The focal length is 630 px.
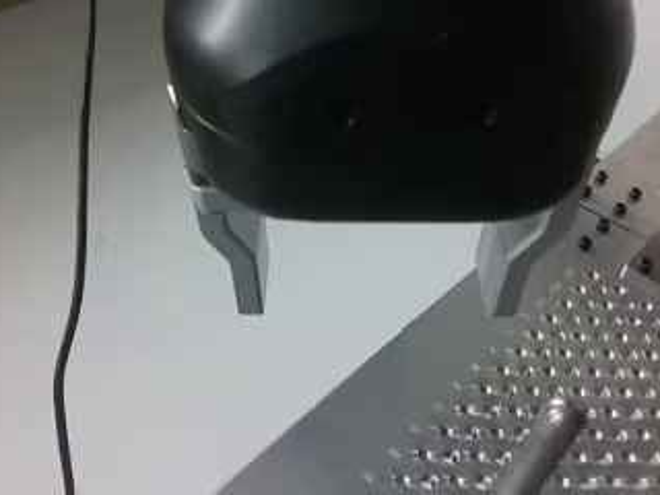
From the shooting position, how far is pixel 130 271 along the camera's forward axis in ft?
1.37

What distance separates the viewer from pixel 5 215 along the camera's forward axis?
0.46 m

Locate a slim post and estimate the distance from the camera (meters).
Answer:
(549, 438), 0.179 meters

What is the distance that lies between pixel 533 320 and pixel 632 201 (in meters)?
0.18

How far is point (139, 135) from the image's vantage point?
54.4 centimetres

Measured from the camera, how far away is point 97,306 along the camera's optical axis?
1.294ft

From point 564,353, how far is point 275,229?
0.705ft

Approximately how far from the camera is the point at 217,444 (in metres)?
0.33

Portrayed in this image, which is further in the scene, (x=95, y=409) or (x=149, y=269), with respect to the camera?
(x=149, y=269)

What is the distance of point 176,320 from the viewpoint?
39.0 cm

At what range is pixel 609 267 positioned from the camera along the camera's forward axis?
17.86 inches

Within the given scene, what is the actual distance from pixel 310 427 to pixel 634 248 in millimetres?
290

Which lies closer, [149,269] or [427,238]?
[149,269]

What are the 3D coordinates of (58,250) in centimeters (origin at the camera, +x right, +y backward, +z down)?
(-18.7, -43.4, 0.2)

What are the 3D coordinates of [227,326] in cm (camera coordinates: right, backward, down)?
(-6.4, -38.9, 5.0)

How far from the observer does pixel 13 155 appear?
0.51 meters

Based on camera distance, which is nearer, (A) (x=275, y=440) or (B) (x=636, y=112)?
(A) (x=275, y=440)

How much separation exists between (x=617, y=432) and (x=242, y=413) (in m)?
0.21
